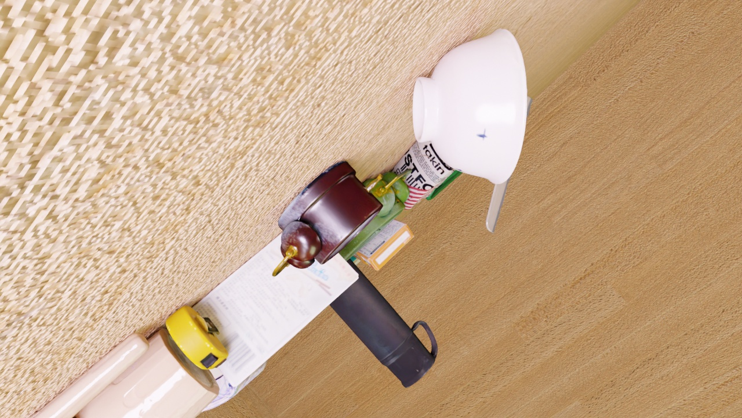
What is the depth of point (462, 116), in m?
0.380
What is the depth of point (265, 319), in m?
0.507
